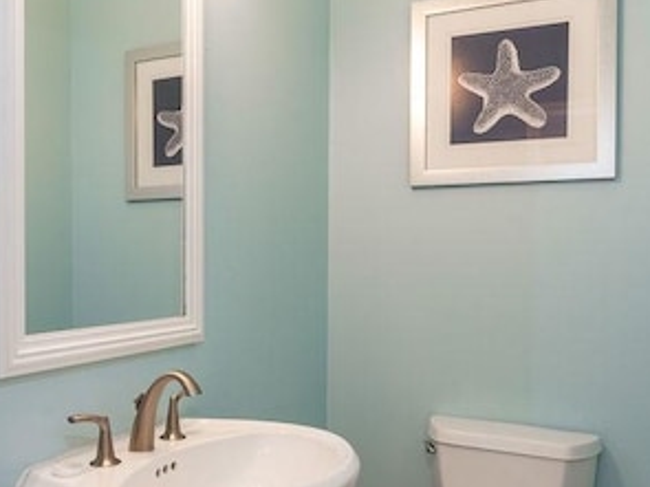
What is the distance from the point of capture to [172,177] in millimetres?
1445

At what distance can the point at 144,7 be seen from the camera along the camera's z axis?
139cm

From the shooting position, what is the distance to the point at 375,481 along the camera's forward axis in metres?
2.07

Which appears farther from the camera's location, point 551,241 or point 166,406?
point 551,241

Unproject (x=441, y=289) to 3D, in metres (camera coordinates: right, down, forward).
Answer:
(0.37, 0.15, 2.02)

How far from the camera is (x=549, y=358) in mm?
1906

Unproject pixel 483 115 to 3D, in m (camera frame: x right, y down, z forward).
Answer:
(0.48, -0.39, 1.99)

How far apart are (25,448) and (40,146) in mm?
541

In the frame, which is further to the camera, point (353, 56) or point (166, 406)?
point (353, 56)

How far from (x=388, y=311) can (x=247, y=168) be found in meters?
0.71

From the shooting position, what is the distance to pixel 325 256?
2163mm

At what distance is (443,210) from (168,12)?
1.04 meters

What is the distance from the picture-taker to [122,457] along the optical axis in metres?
1.14

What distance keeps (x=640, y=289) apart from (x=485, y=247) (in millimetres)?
436

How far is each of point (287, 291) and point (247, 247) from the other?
0.26 m

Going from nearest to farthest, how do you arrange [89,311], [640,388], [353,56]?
[89,311] → [640,388] → [353,56]

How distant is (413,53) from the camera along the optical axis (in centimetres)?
207

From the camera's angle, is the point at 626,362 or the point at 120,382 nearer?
the point at 120,382

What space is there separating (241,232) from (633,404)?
48.2 inches

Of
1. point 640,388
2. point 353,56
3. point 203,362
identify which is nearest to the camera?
point 203,362

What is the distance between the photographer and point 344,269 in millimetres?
2155

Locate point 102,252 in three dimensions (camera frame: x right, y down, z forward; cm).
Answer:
(-47, 2, 126)

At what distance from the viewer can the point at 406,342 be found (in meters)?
2.06
